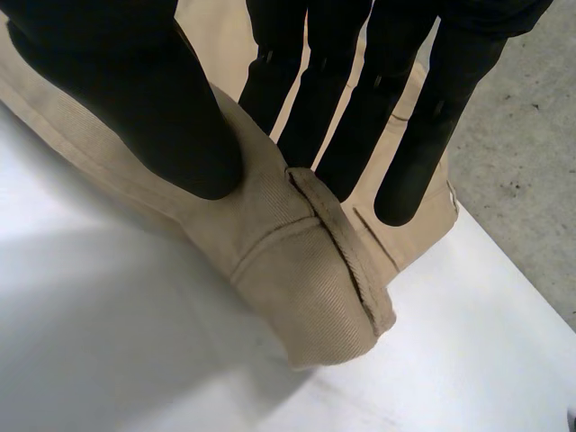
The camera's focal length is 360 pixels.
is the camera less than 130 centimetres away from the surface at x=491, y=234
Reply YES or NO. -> YES
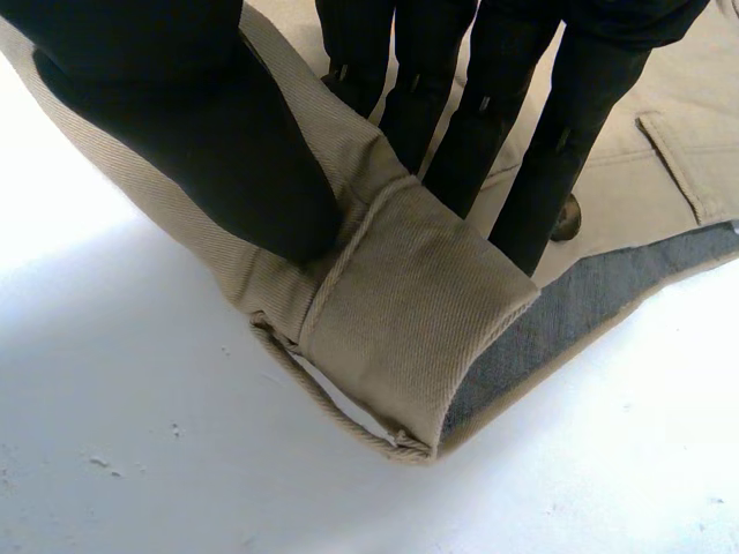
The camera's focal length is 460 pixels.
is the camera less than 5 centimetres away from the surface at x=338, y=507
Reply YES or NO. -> NO
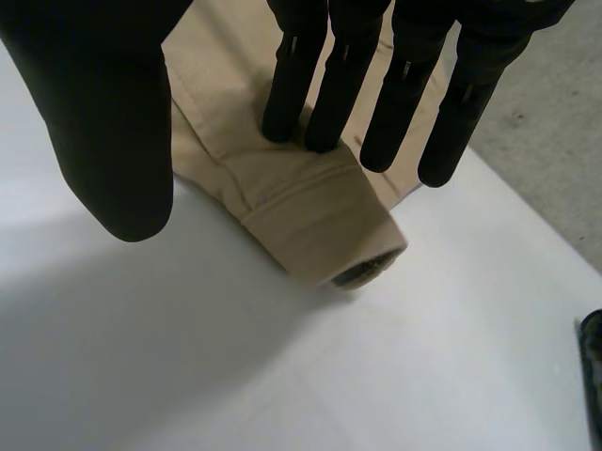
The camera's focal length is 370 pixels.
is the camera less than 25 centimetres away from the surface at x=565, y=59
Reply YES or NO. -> NO
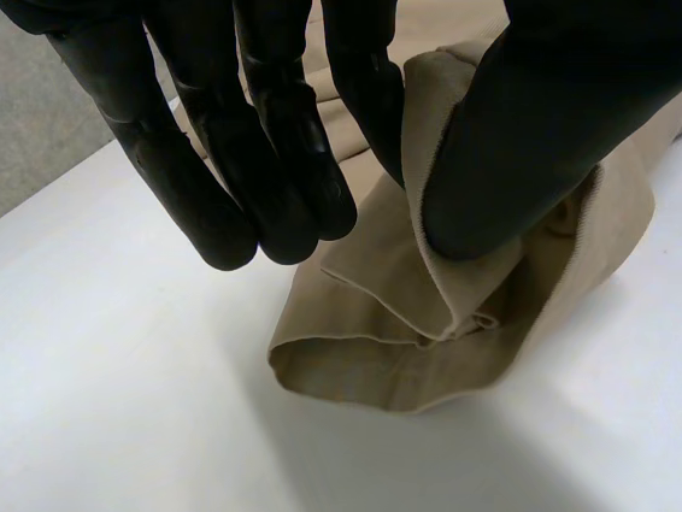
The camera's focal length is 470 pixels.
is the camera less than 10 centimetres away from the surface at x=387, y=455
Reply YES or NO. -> NO
